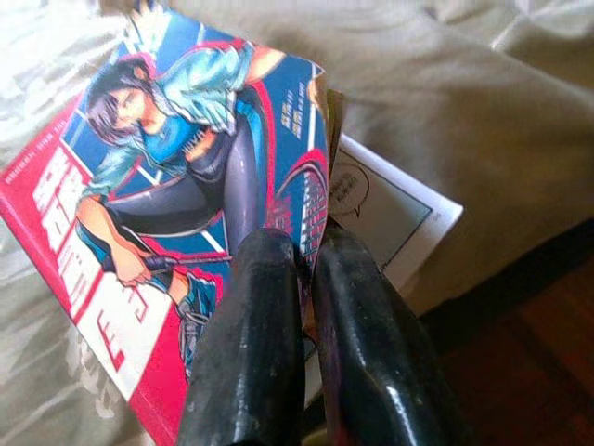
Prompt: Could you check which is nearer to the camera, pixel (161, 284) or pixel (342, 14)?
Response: In the depth comparison of pixel (161, 284) and pixel (342, 14), the closer one is pixel (161, 284).

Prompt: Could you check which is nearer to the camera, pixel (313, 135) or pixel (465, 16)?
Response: In the depth comparison of pixel (313, 135) and pixel (465, 16), the closer one is pixel (313, 135).

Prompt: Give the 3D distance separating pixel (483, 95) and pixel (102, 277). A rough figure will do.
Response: The distance of pixel (483, 95) from pixel (102, 277) is about 19 cm.

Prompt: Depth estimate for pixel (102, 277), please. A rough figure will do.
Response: Pixel (102, 277) appears at a camera distance of 17 cm.

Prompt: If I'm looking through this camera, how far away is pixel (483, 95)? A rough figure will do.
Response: From the viewpoint of this photo, pixel (483, 95) is 16 cm away.

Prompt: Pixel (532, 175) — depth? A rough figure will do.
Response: The depth at pixel (532, 175) is 17 cm.

